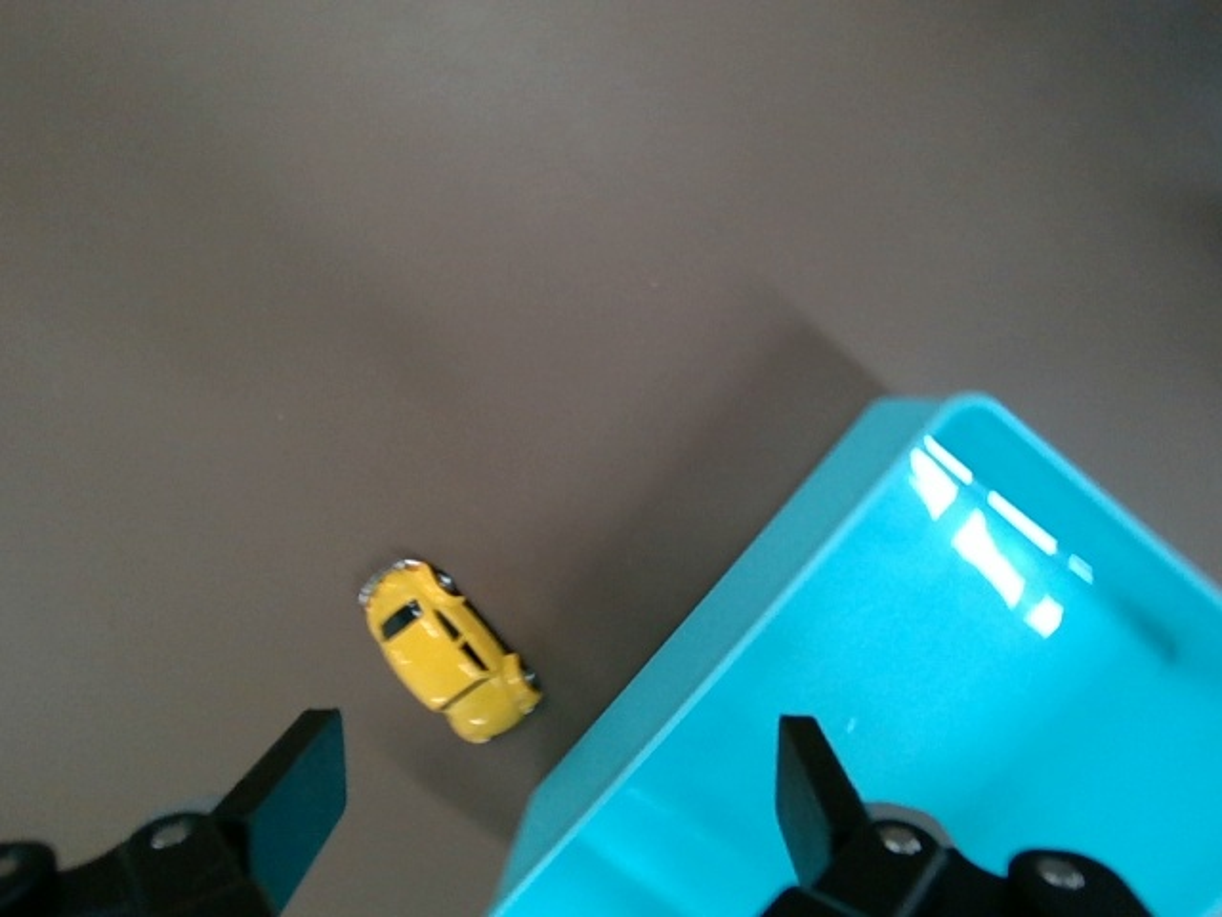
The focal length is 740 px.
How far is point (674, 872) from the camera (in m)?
0.426
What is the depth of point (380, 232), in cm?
36.3
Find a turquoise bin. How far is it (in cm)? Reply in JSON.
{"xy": [999, 650], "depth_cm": 39.9}
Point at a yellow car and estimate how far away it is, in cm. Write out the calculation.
Pixel: (440, 648)
Endpoints: (378, 574), (511, 726)
Size in pixels = sqrt((511 - 378)**2 + (726 - 574)**2) = 202 px
Real size ~ 10.7 cm
Depth = focal length * real size / size in pixels = 740 * 10.7 / 202 = 39.2 cm
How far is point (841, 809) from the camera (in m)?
0.114
